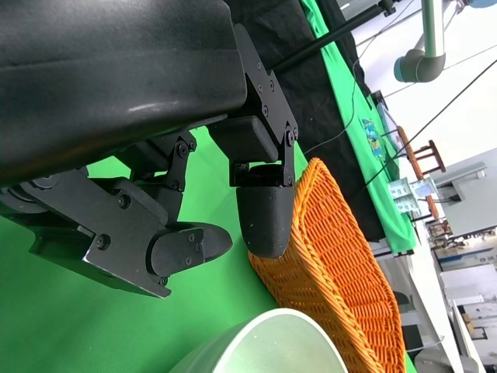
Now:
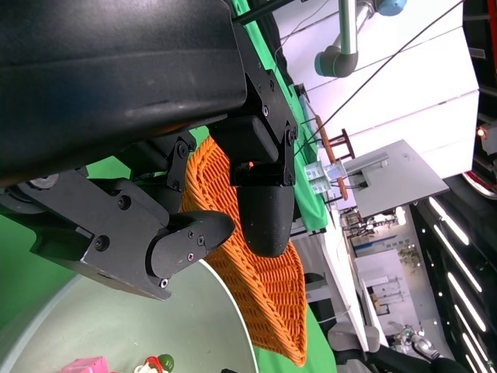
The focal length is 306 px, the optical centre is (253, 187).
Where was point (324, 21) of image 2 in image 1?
[404, 21]
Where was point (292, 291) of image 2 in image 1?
[387, 331]
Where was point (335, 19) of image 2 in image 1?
[416, 18]
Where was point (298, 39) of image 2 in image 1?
[374, 44]
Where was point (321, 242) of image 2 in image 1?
[408, 264]
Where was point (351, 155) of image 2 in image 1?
[440, 167]
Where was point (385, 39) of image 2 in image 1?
[478, 32]
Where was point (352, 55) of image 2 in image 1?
[439, 58]
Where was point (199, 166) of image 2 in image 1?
[300, 215]
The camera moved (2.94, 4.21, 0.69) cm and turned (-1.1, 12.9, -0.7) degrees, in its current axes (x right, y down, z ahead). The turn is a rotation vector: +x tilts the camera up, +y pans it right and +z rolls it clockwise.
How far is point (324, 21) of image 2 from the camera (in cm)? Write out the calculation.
In image 1: (404, 21)
Lens distortion: small
Corrected for the turn = (404, 21) rotated by (1.1, -12.9, 0.7) degrees = (329, 28)
Disparity in y = 28 − 21 = 7 px, too small to triangulate
Depth ≈ 163.1 cm
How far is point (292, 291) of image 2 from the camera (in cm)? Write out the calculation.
In image 1: (387, 331)
Lens distortion: small
Corrected for the turn = (387, 331) rotated by (1.1, -12.9, 0.7) degrees = (309, 316)
Disparity in y = 316 − 291 = 25 px
Pixels from centre = 316 − 187 = 129 px
Depth = (focal length × move down − pixels from centre × move ahead) / disparity = (306 × 4.21 − 129 × 0.69) / 25 = (1288.26 − 89.01) / 25 = 1199.25 / 25 = 48.0 cm
